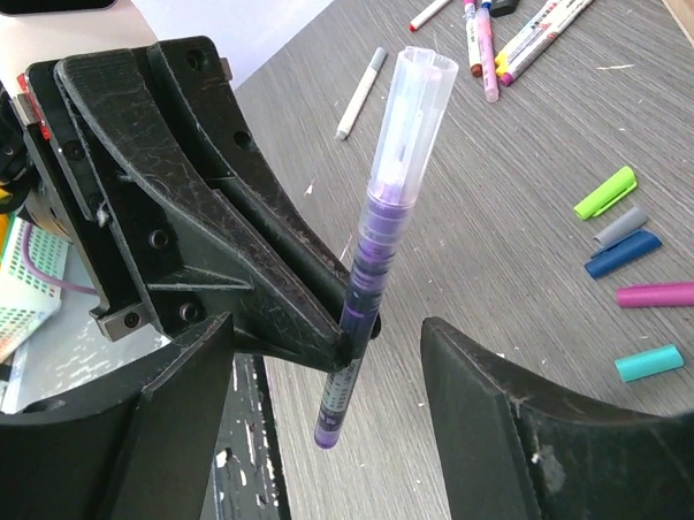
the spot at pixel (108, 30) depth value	159 mm
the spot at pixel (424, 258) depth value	370 mm
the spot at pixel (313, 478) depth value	335 mm
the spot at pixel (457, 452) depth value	107 mm
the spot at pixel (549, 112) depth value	366 mm
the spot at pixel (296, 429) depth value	364 mm
